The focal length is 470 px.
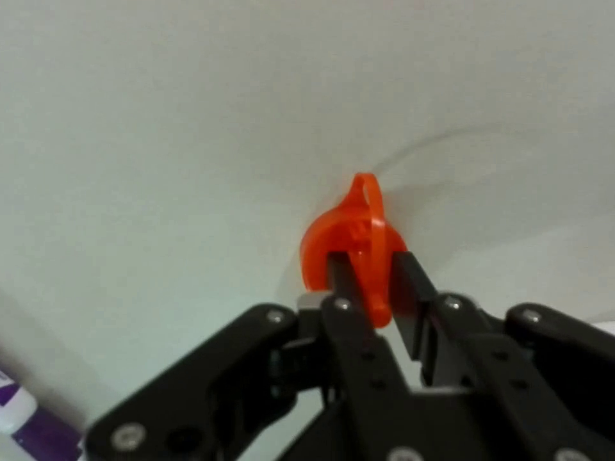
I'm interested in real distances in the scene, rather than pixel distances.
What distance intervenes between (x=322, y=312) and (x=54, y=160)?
11.2 centimetres

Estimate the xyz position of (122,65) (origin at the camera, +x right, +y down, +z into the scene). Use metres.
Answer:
(-0.063, -0.056, 0.156)

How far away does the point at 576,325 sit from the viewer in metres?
0.12

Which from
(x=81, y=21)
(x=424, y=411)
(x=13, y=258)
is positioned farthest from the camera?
(x=13, y=258)

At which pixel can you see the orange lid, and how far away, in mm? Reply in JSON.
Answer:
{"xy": [376, 237], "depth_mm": 156}

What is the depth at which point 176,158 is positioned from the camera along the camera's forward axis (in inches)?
6.58

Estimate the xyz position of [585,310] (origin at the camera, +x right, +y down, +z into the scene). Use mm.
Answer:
(115, 33, 201)

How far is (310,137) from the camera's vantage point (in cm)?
16.9

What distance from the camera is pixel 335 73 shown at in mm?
163

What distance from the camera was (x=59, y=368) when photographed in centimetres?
19.1

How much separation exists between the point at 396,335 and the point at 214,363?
11.1 cm

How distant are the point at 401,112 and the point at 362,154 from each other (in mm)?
20

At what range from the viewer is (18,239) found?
0.17m

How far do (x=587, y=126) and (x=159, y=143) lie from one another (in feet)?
0.51

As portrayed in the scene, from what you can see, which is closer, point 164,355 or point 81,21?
point 81,21

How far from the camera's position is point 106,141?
6.42 inches

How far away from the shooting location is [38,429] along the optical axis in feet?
0.61

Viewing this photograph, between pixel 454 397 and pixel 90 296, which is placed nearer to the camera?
pixel 454 397
